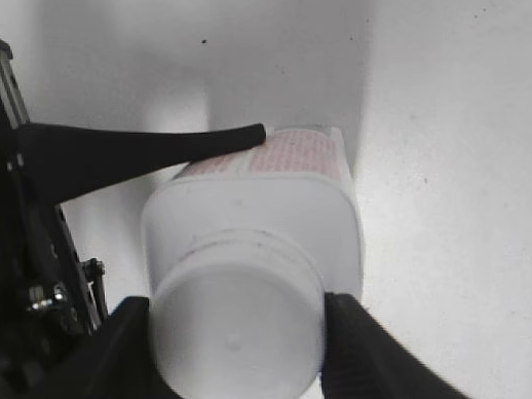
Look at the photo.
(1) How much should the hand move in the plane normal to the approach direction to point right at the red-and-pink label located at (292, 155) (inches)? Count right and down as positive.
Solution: (0.6, -1.3)
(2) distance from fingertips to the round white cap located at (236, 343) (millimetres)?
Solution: 16
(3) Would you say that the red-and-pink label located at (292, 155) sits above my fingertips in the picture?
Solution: yes
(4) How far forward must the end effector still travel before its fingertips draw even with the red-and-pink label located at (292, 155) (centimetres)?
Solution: 3.4
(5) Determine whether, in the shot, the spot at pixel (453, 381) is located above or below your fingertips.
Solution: below
